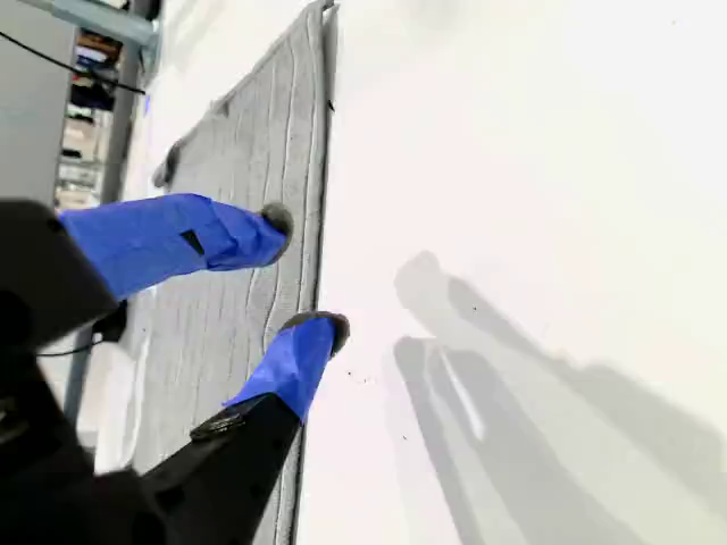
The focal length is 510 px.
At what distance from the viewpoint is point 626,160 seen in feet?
0.354

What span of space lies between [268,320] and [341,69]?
113 mm

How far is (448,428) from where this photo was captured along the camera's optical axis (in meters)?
0.137

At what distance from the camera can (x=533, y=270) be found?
12.3 centimetres

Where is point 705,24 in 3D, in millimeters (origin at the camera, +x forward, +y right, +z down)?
(98, 65, -48)

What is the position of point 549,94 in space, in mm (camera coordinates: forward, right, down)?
(127, 45, -43)

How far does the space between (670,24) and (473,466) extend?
10.8 centimetres

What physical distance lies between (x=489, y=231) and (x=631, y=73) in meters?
0.048

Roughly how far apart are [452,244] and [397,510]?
0.078 metres

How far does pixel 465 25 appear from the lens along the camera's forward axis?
0.155m

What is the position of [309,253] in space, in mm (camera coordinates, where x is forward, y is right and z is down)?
(210, -24, -7)

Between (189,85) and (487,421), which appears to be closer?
(487,421)

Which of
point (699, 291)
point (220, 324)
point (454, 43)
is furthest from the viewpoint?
point (220, 324)

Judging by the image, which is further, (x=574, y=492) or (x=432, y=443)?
(x=432, y=443)

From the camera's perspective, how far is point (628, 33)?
11.2cm

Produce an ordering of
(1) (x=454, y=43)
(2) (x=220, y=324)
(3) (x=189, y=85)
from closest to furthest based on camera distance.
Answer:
(1) (x=454, y=43), (2) (x=220, y=324), (3) (x=189, y=85)

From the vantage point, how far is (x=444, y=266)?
0.484 feet

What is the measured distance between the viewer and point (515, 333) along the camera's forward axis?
0.410 ft

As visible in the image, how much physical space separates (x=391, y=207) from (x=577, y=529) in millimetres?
106

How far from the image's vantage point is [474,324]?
136 mm

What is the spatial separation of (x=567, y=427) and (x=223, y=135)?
0.286m

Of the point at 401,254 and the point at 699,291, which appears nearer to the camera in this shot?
the point at 699,291

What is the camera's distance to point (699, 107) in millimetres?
97
